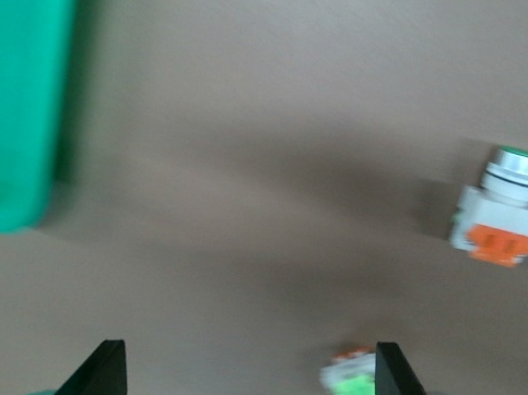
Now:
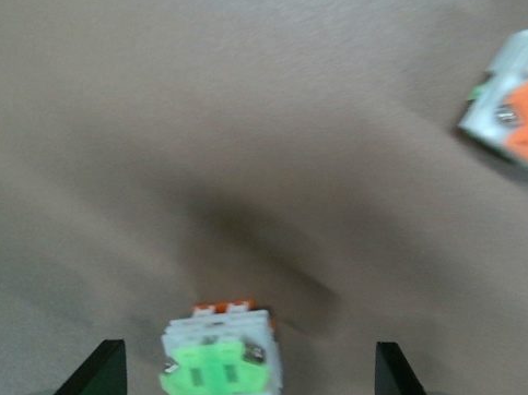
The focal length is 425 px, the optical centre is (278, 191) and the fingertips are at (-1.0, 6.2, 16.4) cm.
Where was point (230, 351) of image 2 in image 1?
[362, 380]
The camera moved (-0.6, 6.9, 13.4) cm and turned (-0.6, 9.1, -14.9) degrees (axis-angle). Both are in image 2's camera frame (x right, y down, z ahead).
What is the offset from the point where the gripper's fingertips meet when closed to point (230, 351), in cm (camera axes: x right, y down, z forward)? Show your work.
In image 1: (362, 380)
Lens distortion: small, but the parallax is too slight for a reliable depth
Depth: about 14.4 cm
Right of the camera = (x - centre x) * depth / focal length = (230 - 278) * 14.4 / 425 = -1.6 cm
Down from the camera = (y - centre y) * depth / focal length = (351 - 191) * 14.4 / 425 = 5.4 cm
Offset = (right, down, depth) - fingertips = (-1.6, 5.4, 14.4) - (-1.0, 6.2, 16.4) = (-0.6, -0.8, -2.0) cm
Between the fingers? yes
